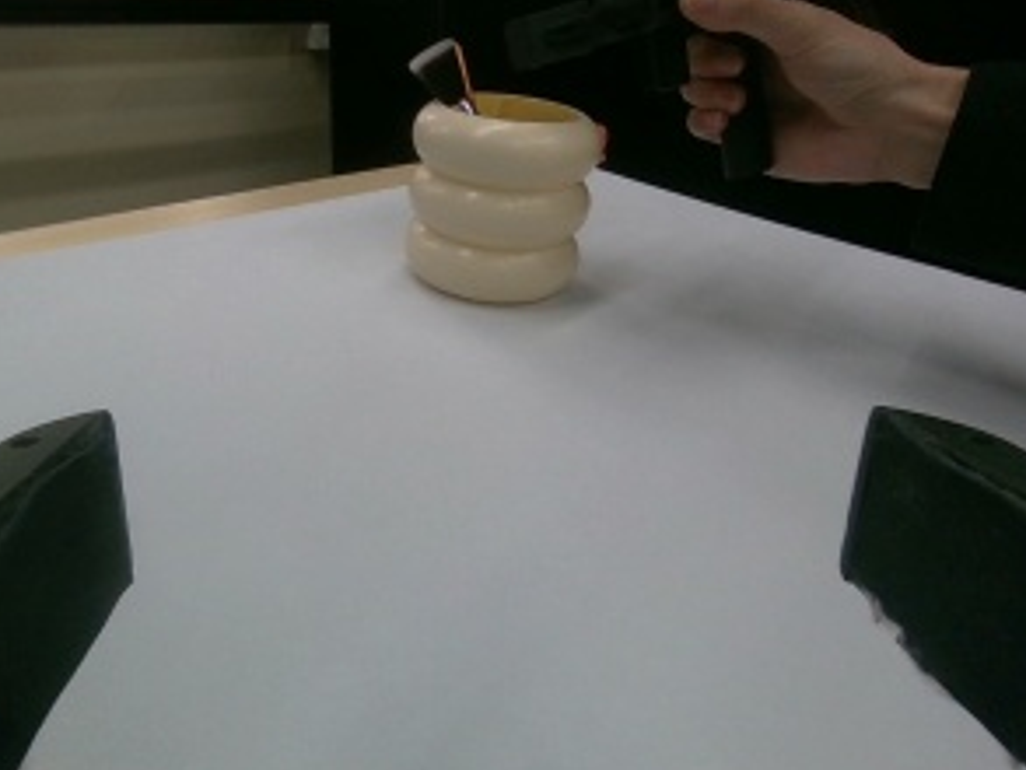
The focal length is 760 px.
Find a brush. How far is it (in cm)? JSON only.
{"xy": [439, 64], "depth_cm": 40.6}
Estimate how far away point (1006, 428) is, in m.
0.354
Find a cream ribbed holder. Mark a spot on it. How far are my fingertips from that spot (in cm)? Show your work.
Where the fingertips would meet: pixel (471, 439), depth ≈ 11.4 cm
Cream ribbed holder: pixel (502, 201), depth ≈ 39.4 cm
Ahead = object depth − fingertip depth = 39.4 − 11.4 = 28.0 cm
Right of the fingertips ≈ 4.0 cm
Down from the fingertips ≈ -10.5 cm
Distance = √(ahead² + right² + down²) = √(28.0² + 4.0² + (-10.5)²) = 30.2 cm
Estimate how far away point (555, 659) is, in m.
0.217
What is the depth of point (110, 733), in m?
0.186
